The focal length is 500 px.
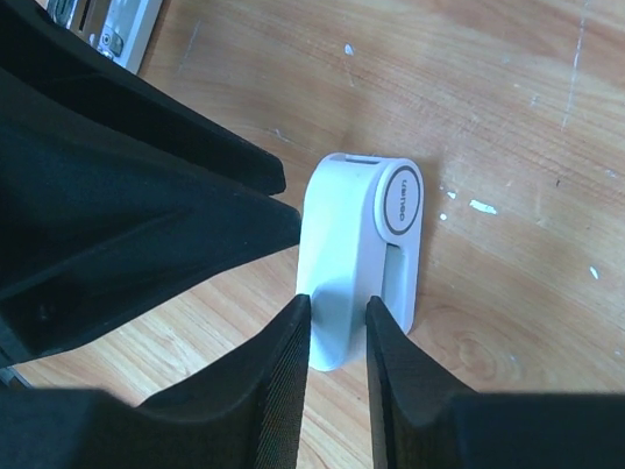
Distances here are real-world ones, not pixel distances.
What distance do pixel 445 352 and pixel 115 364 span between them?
169 mm

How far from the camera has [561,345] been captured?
0.148m

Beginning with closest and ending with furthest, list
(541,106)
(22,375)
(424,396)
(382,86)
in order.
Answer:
(424,396) < (541,106) < (382,86) < (22,375)

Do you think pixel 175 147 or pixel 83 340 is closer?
pixel 83 340

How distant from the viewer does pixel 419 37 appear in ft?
0.518

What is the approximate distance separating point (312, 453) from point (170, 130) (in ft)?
0.447

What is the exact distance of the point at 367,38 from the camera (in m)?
0.167

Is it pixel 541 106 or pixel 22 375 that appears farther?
pixel 22 375

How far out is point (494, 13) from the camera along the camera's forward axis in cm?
14.5

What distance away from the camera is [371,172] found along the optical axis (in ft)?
0.463

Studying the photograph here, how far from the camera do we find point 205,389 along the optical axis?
0.261 feet

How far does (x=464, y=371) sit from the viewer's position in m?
0.165

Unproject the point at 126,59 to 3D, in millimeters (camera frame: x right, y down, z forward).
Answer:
(-75, -71, 210)

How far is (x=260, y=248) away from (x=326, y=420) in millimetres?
85

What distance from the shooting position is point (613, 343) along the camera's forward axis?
0.461 ft

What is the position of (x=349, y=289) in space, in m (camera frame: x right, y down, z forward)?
(0.011, 0.015, 0.139)

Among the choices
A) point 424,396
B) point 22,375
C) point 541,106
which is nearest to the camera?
point 424,396

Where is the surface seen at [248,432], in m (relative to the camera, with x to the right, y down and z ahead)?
(-0.008, 0.026, 0.066)

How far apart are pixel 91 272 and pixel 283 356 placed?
69mm

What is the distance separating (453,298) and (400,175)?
4.8 cm

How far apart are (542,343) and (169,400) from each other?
0.121 metres

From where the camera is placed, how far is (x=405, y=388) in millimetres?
78

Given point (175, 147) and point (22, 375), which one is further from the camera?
point (22, 375)
